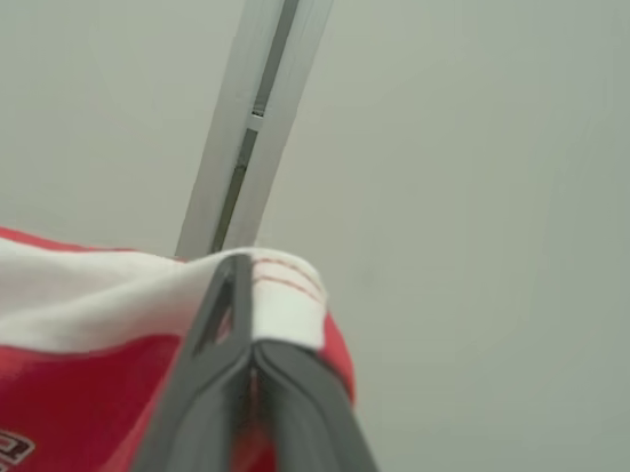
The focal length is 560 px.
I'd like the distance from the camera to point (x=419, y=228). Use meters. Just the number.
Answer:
0.603
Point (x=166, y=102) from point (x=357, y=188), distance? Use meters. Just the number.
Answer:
0.229
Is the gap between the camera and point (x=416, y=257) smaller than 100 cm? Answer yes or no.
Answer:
Yes.
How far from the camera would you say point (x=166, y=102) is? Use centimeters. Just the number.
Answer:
60.8
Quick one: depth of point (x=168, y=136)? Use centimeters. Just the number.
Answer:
61.5
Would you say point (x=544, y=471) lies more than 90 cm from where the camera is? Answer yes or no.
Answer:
No.
